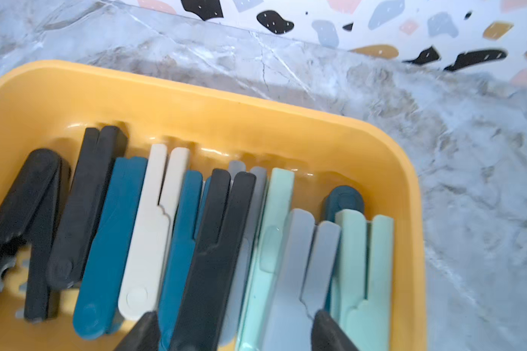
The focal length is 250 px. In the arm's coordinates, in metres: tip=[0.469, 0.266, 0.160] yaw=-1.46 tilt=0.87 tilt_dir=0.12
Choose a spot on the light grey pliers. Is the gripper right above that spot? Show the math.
Light grey pliers: pixel (291, 308)
Where the gripper would land: (239, 310)
Offset right in the image ≈ 0.034 m
Offset up in the image ≈ 0.002 m
Image right, in the arm's axes = (cos(yaw), sin(yaw)) = (cos(-1.46), sin(-1.46)) = (0.111, -0.994)
Image up, in the arm's axes = (-sin(yaw), cos(yaw)) = (0.994, 0.111)
Move = offset right × image right + offset up × image up = 0.034 × (0.111, -0.994) + 0.002 × (0.994, 0.111) = (0.006, -0.034) m
New position = tip + move = (0.469, 0.266) + (0.006, -0.034) = (0.475, 0.232) m
Distance to move = √(0.006² + (-0.034)²) = 0.035 m
Lined up (within 0.02 m)? 0.035 ≥ 0.02, so no
